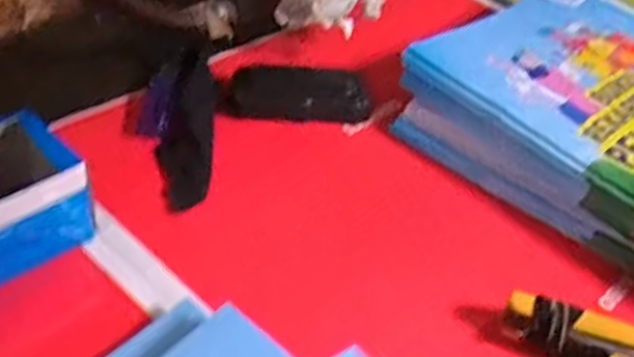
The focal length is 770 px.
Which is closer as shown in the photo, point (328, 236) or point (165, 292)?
point (165, 292)

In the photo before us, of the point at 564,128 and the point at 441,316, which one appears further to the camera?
the point at 564,128

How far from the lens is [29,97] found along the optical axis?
0.582 meters

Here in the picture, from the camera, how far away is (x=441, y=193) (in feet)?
1.798

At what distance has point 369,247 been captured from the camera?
1.668 feet

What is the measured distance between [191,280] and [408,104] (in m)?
0.223

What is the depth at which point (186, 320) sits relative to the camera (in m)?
0.430

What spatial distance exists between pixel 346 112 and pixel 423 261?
14.8 centimetres

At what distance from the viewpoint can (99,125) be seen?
576mm

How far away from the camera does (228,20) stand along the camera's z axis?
61.7 centimetres

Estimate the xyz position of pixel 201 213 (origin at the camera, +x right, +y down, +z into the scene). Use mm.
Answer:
(-76, 23, 511)

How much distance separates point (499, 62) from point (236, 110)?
207 millimetres

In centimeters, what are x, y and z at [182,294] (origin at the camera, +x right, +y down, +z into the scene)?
(-7.9, 6.8, 45.3)

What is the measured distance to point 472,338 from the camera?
455 mm

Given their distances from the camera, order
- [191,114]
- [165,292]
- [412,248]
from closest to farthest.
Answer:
[165,292]
[412,248]
[191,114]

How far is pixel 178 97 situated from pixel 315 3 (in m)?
0.132

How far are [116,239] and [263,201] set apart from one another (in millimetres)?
101

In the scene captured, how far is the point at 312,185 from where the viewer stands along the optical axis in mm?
545

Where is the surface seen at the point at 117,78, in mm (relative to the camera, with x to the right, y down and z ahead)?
(-154, -77, 600)

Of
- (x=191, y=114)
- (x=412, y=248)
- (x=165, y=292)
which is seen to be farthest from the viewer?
(x=191, y=114)

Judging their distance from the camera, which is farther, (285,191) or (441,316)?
(285,191)

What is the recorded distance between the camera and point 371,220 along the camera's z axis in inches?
20.72

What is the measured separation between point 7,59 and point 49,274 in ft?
0.631
